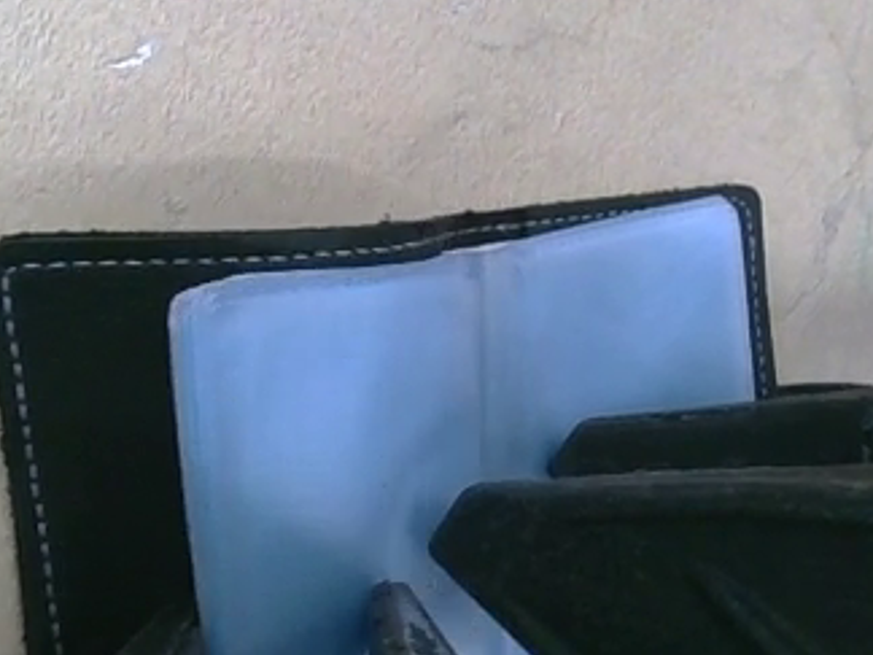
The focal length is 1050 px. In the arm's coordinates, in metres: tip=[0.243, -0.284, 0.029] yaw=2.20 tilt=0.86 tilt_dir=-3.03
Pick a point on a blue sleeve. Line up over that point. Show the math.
Blue sleeve: pixel (340, 427)
Where the gripper would land: (295, 608)
Offset right in the picture: about 0.006 m
Offset up in the picture: about 0.025 m
Picture right, in the arm's axes = (cos(yaw), sin(yaw)) = (cos(2.20), sin(2.20)) = (-0.589, 0.808)
Picture up, in the arm's axes = (-sin(yaw), cos(yaw)) = (-0.808, -0.589)
Move = offset right * picture right + offset up * picture up = 0.006 * (-0.589, 0.808) + 0.025 * (-0.808, -0.589) = (-0.024, -0.010) m
Target = tip + move = (0.243, -0.284) + (-0.024, -0.010) = (0.219, -0.294) m
Distance to move = sqrt((-0.024)^2 + (-0.010)^2) = 0.026 m
Lined up already (within 0.02 m)? 0.026 >= 0.02, so no
